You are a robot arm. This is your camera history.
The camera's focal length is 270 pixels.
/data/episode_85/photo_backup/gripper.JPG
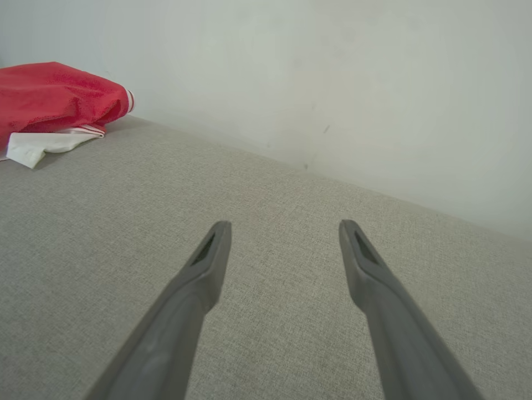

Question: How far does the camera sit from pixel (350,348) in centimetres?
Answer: 18.1

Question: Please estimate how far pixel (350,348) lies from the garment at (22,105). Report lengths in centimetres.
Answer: 44.2

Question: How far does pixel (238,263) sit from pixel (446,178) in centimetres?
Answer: 39.3

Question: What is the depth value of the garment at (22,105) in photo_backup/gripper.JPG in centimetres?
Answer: 34.3

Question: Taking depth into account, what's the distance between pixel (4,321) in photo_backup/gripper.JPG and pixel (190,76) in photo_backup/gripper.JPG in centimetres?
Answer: 49.9

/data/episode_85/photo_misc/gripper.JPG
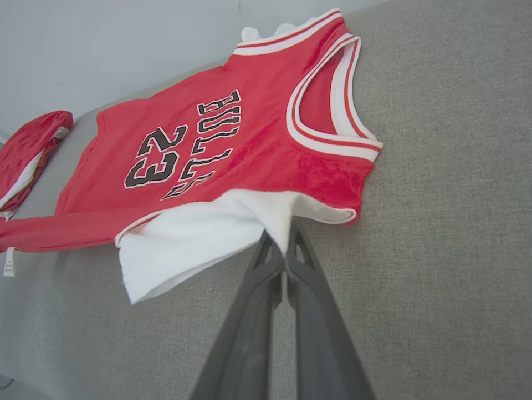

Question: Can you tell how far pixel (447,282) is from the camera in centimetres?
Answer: 15.1

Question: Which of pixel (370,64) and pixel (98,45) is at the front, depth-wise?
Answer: pixel (370,64)

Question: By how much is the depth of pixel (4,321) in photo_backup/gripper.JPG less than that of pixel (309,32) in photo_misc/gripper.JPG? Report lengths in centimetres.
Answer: 11.4

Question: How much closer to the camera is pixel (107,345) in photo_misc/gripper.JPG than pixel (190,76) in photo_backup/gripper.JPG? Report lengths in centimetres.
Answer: 29.9

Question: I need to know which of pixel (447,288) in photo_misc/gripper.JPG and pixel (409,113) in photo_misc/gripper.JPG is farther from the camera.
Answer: pixel (409,113) in photo_misc/gripper.JPG

